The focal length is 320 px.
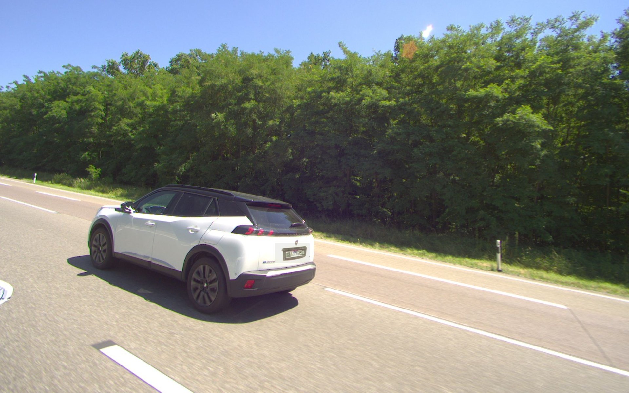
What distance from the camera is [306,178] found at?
2560cm

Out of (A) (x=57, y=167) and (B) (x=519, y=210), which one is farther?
(A) (x=57, y=167)

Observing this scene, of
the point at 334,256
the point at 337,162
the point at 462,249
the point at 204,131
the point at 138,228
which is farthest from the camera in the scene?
the point at 204,131

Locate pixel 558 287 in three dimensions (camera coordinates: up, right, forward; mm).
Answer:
(-2491, 7615, 10174)

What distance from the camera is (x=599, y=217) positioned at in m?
17.2

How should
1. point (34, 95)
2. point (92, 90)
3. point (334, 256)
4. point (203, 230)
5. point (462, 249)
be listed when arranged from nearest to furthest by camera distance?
point (334, 256) → point (203, 230) → point (462, 249) → point (92, 90) → point (34, 95)

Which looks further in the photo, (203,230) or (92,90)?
(92,90)

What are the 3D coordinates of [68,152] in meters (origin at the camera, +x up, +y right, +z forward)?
(7.30, -35.48, 46.31)

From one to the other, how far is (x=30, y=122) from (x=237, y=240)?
66.8m

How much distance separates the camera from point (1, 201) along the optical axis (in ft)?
45.9

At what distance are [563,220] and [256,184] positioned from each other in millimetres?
20435

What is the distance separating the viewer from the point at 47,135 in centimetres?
4586

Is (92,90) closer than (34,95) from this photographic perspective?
Yes

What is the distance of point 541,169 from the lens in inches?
676

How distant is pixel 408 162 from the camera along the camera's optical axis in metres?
20.2

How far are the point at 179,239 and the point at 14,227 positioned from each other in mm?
7028

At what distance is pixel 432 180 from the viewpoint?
61.6 feet

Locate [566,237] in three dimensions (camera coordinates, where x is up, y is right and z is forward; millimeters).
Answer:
(-1728, 14163, 18247)

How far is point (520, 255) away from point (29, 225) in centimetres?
1881

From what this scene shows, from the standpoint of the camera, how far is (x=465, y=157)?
17367 millimetres

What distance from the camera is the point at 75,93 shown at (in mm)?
46295

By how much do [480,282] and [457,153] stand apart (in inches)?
373

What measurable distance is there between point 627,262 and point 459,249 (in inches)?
288
